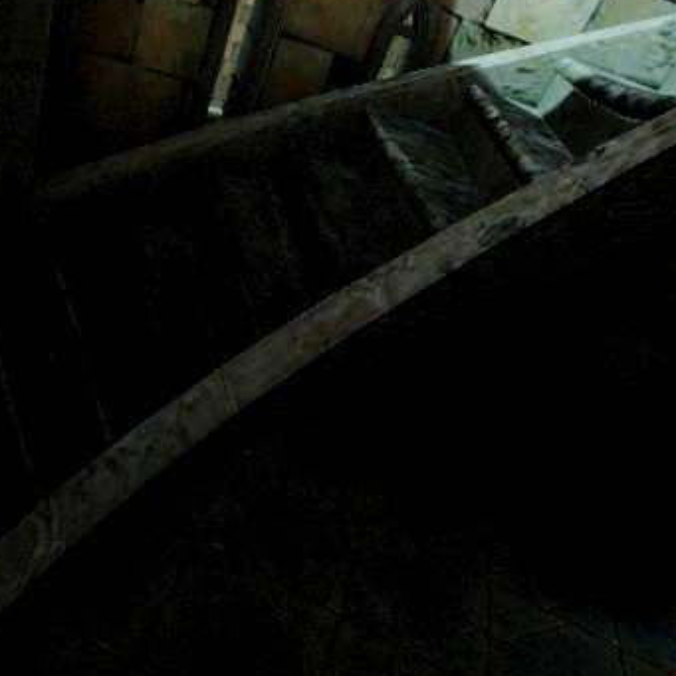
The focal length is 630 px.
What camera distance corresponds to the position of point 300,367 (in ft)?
6.62

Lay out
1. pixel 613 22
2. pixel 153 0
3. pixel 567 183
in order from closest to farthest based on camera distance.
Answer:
1. pixel 567 183
2. pixel 153 0
3. pixel 613 22

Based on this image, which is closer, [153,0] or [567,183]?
[567,183]

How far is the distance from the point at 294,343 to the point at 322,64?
266cm

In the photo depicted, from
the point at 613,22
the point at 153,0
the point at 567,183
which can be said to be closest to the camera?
the point at 567,183

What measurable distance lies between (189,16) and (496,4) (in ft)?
5.77

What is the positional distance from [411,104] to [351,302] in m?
2.19

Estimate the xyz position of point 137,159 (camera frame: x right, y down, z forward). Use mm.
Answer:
(-1212, -1044, 3769)

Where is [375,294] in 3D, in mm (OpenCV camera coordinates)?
(97, -123, 2069)

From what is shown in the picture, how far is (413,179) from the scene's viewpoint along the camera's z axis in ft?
9.00

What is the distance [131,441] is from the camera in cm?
220

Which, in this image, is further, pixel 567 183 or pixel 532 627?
pixel 532 627

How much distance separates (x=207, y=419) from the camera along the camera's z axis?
6.85ft

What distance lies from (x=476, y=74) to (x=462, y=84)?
0.26ft

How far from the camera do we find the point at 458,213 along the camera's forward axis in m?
2.51

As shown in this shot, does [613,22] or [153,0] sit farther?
[613,22]

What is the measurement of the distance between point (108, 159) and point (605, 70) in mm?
2769

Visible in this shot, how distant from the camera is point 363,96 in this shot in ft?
12.7

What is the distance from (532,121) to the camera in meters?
3.35

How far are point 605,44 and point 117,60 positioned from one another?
263 cm

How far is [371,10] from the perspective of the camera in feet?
13.4

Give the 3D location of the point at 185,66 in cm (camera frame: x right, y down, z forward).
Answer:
(-96, -161, 395)

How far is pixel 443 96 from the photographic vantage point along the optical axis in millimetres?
3910
